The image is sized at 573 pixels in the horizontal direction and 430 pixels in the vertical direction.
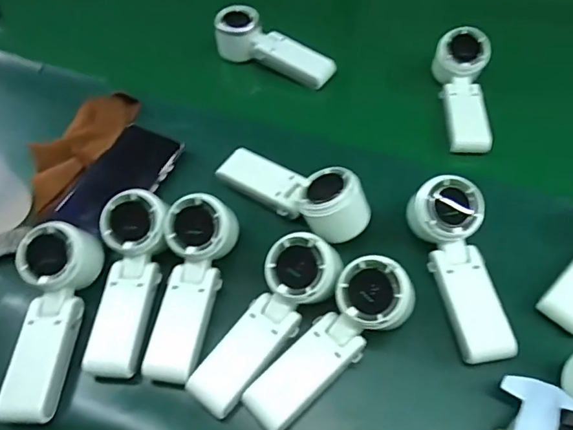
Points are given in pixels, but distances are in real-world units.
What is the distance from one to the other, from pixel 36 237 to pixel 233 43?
346 mm

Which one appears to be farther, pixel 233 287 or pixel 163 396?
pixel 233 287

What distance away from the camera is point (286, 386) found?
0.369 meters

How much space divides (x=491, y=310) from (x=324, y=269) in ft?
0.482

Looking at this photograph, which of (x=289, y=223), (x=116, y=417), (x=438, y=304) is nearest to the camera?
(x=116, y=417)

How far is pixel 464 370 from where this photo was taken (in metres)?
0.390

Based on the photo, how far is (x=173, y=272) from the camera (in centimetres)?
43.1

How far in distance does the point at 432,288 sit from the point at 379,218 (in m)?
0.084

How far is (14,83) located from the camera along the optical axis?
618 millimetres

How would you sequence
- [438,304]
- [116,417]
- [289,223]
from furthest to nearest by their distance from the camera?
[289,223]
[438,304]
[116,417]

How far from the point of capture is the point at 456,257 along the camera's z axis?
1.379ft

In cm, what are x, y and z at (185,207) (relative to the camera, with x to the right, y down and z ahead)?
(-9.0, -0.6, 42.7)

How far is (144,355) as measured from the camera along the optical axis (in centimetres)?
39.4

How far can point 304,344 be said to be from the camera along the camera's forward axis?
0.385 m

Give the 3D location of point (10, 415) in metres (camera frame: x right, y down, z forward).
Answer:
(-0.215, 0.156, 0.368)

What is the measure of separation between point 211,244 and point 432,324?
0.209 m

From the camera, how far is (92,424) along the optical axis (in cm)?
37.8

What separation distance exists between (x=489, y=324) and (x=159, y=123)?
0.405 meters

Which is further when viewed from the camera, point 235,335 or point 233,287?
point 233,287

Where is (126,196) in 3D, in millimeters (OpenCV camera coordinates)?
(-145, -16, 432)

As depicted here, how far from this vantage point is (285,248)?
0.401 meters

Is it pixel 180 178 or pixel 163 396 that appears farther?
pixel 180 178

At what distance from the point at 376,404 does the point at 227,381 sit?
122mm
